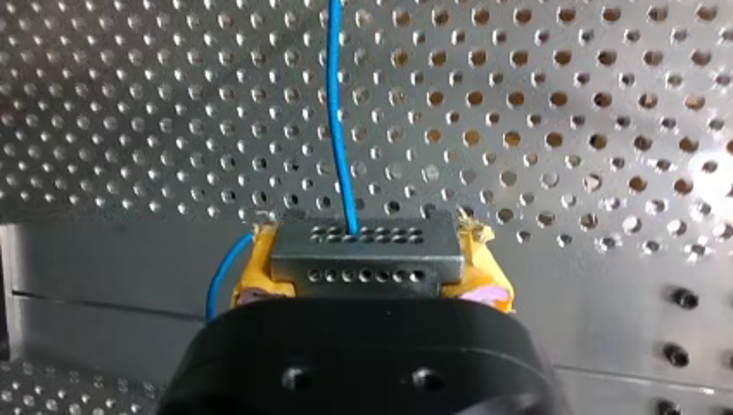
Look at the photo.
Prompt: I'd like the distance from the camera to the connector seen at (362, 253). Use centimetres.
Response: 11.6

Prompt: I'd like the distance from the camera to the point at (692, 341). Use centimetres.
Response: 25.7

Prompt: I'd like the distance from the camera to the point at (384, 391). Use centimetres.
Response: 7.1

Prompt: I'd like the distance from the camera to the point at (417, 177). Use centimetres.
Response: 27.8

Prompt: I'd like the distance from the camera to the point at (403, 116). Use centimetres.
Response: 27.5

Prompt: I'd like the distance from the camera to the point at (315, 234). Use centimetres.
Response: 12.5

